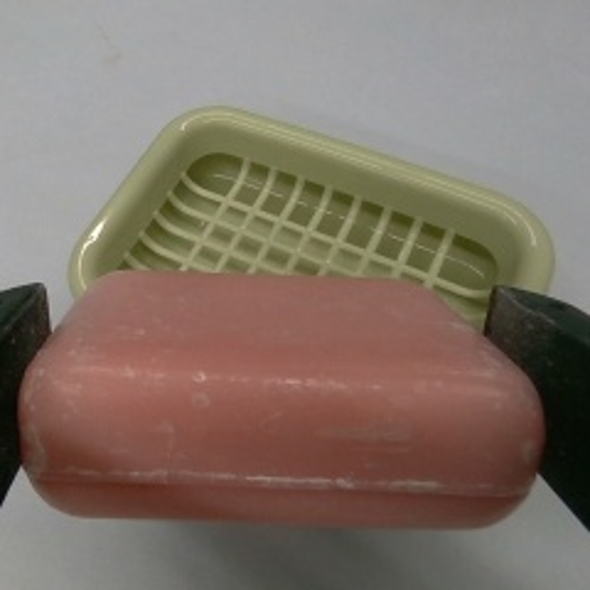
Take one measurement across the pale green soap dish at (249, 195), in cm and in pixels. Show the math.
True span ≈ 12.2 cm
Edges: (114, 198), (543, 230)
Span in the image = √((543 - 114)² + (230 - 198)²) = 430 px
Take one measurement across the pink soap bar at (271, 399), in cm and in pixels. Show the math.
True span ≈ 7.0 cm
Edges: (23, 391), (539, 408)
Span in the image = √((539 - 23)² + (408 - 391)²) = 516 px
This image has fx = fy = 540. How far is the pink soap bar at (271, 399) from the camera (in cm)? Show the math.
Distance from the camera = focal length × true span / span in the image = 540 × 7.0 / 516 = 7.3 cm
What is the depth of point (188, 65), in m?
0.237
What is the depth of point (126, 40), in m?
0.249
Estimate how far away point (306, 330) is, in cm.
8.0
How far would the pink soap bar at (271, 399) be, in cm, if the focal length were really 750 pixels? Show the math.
Distance from the camera = focal length × true span / span in the image = 750 × 7.0 / 516 = 10.2 cm
